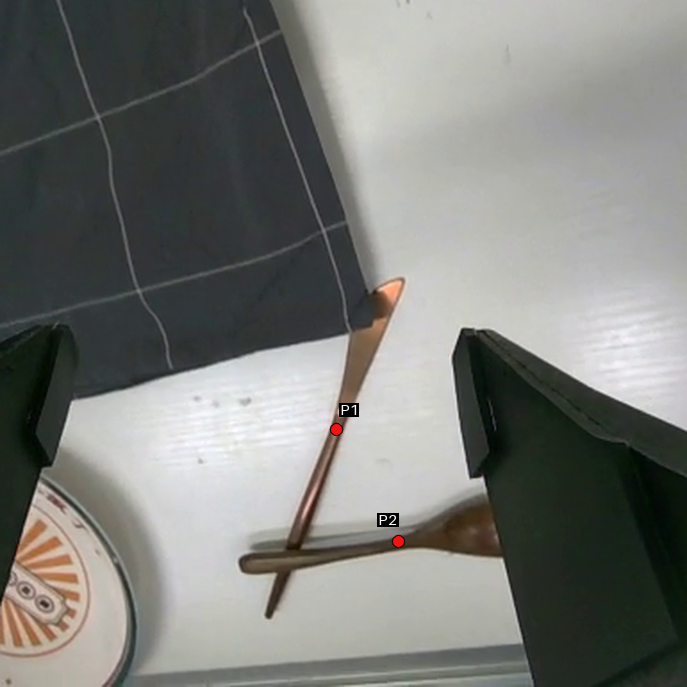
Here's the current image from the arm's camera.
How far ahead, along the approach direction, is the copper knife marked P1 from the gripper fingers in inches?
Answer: Ignoring sideways offset, the copper knife marked P1 is ahead of the fingertips along the tool axis by 3.2 inches.
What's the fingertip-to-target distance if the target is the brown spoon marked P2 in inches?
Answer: The distance separating the brown spoon marked P2 from the fingertips is 10.1 inches.
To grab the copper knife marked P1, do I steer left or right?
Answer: Compared with the jaws, the copper knife marked P1 is off to the right.
